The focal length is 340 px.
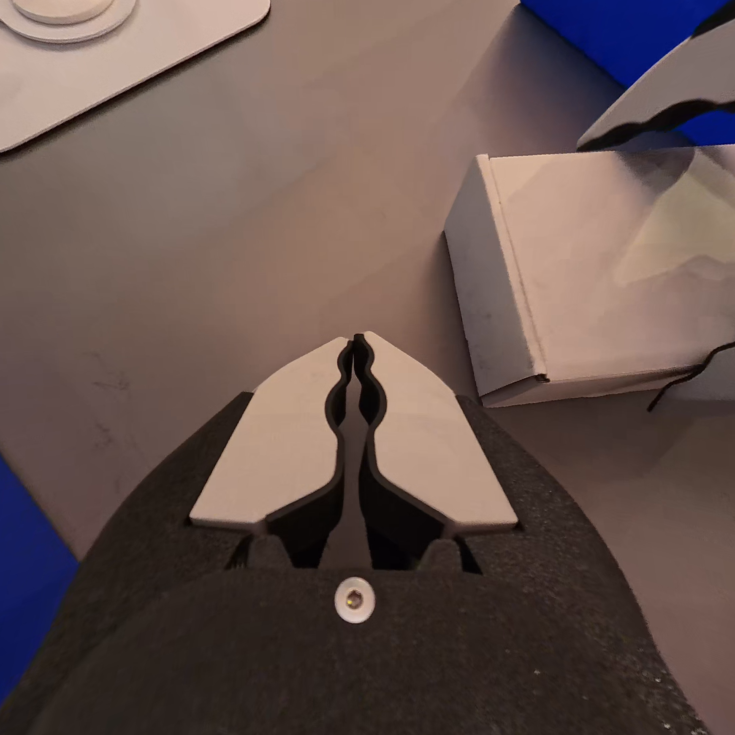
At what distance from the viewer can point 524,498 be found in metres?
0.070

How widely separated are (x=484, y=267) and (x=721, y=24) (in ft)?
0.351

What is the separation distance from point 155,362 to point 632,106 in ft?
0.812

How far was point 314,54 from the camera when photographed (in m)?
0.227

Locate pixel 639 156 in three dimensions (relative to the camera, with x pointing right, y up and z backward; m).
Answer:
(0.126, 0.098, -0.159)

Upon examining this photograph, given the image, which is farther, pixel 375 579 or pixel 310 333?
pixel 310 333

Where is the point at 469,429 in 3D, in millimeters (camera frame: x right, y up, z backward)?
(25, -15, -85)

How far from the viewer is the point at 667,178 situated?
157mm

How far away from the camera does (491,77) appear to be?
23.6cm

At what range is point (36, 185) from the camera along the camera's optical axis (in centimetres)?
18.5

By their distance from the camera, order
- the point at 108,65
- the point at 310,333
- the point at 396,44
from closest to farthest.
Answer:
the point at 310,333 → the point at 108,65 → the point at 396,44

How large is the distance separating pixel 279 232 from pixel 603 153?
164mm

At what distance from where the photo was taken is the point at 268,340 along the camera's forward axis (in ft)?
0.582

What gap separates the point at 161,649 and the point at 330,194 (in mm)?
212

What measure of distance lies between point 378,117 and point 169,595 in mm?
262

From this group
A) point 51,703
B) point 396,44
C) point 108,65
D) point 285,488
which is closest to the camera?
point 51,703

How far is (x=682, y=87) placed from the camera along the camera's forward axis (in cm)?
13.1

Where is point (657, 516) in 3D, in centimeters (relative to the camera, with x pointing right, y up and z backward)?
(14.4, -7.3, -17.4)

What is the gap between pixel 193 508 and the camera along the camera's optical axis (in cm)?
6.5

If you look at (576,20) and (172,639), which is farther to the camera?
(576,20)

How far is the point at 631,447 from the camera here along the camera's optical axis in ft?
0.596

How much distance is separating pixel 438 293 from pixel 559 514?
144mm

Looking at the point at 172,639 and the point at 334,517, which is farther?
the point at 334,517
